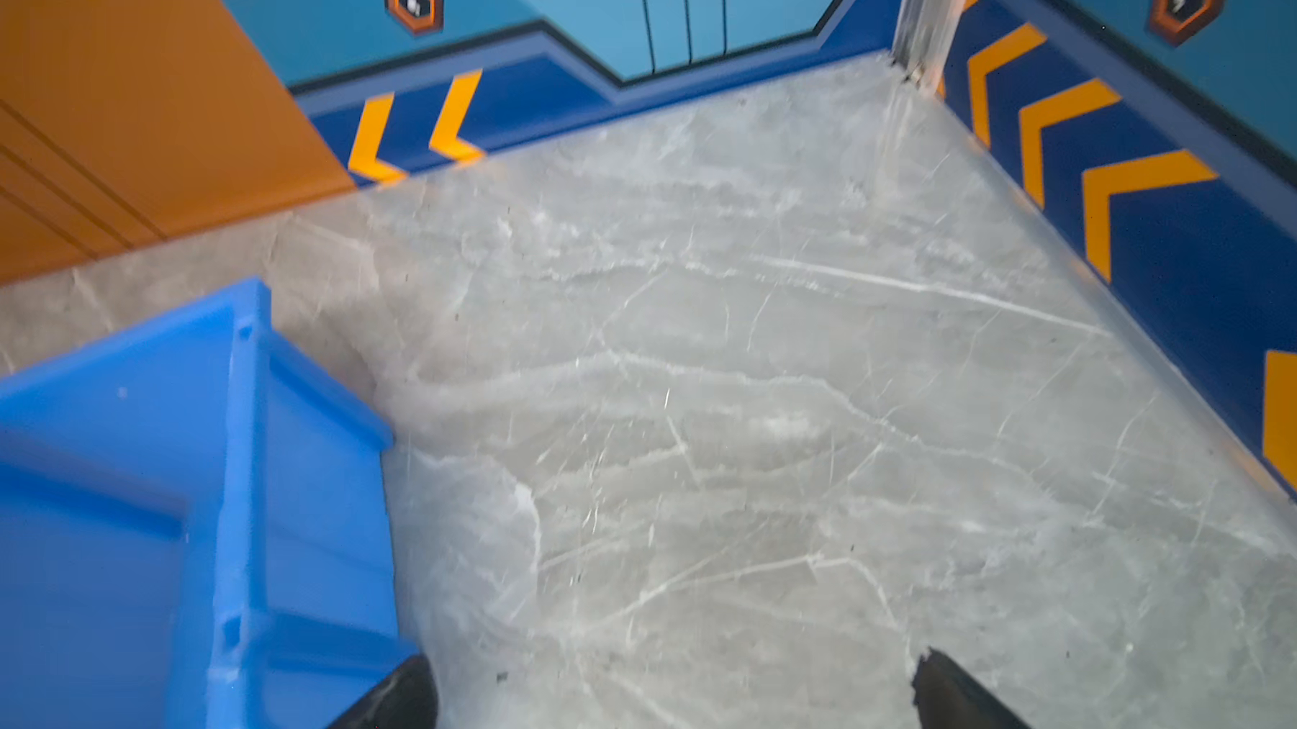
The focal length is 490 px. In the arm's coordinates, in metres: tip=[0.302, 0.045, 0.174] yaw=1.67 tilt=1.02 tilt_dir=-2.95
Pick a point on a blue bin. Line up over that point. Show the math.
Blue bin: pixel (199, 621)
Where the gripper would land: (721, 699)
Gap right in the image ~ -0.297 m
Gap up in the image ~ 0.040 m
Image right, in the arm's axes = (cos(yaw), sin(yaw)) = (cos(1.67), sin(1.67)) = (-0.099, 0.995)
Image up, in the arm's axes = (-sin(yaw), cos(yaw)) = (-0.995, -0.099)
Move = gap right * image right + gap up * image up = -0.297 * (-0.099, 0.995) + 0.040 * (-0.995, -0.099) = (-0.010, -0.299) m
New position = tip + move = (0.302, 0.045) + (-0.010, -0.299) = (0.292, -0.254) m
Length of the move = sqrt((-0.010)**2 + (-0.299)**2) = 0.299 m
Lined up before the move (within 0.02 m)? 0.299 >= 0.02, so no
